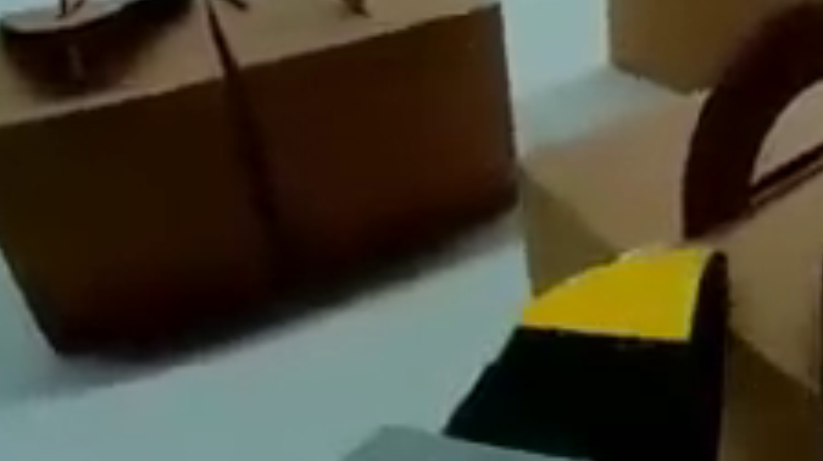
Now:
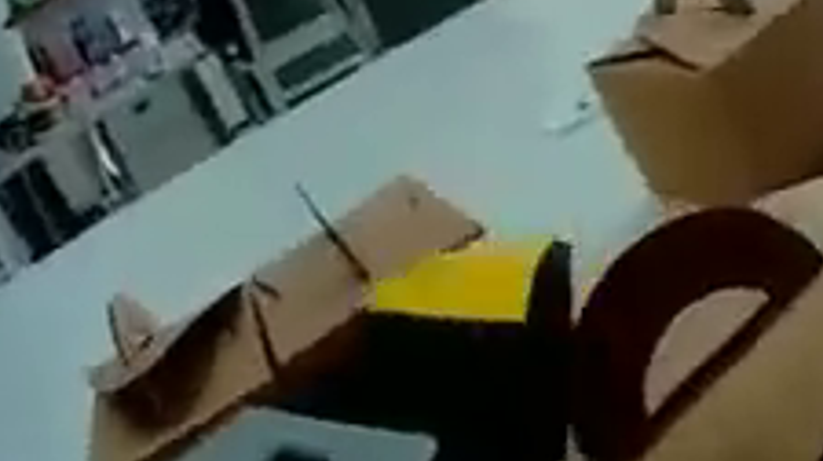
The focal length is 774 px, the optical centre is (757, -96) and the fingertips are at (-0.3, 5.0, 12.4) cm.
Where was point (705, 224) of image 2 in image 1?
out of view
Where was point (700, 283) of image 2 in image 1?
out of view
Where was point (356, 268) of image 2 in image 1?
[350, 5]
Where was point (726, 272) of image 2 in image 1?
out of view
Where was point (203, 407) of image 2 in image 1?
[132, 85]
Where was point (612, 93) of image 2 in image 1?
out of view
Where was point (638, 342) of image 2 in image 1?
[766, 102]
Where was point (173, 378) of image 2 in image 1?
[99, 50]
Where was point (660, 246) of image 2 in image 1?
[793, 25]
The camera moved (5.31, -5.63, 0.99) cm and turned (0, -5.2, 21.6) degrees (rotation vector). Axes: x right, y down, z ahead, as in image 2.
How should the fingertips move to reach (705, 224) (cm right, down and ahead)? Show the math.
In image 1: out of view, so can't triangulate
Estimated depth ≈ 15.5 cm
Right of the camera ≈ -1.1 cm
Down from the camera ≈ 6.8 cm
Offset = (right, down, depth) − fingertips = (-1.1, 6.8, 15.5) − (-0.3, 5.0, 12.4) = (-0.8, 1.8, 3.1) cm
Between the fingers? no
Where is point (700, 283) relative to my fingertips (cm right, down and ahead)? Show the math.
In image 1: out of view, so can't triangulate
Estimated depth ≈ 14.8 cm
Right of the camera ≈ -1.2 cm
Down from the camera ≈ 7.9 cm
Offset = (right, down, depth) − fingertips = (-1.2, 7.9, 14.8) − (-0.3, 5.0, 12.4) = (-0.9, 2.9, 2.4) cm
Between the fingers? no
